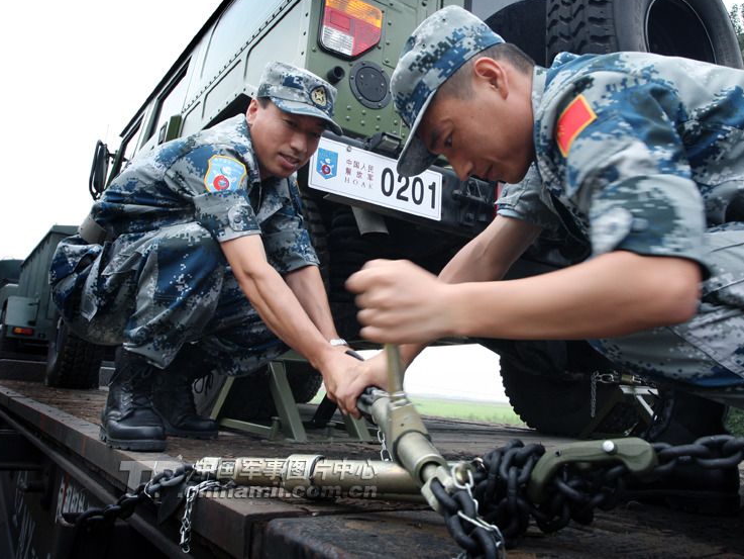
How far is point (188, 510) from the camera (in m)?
1.201
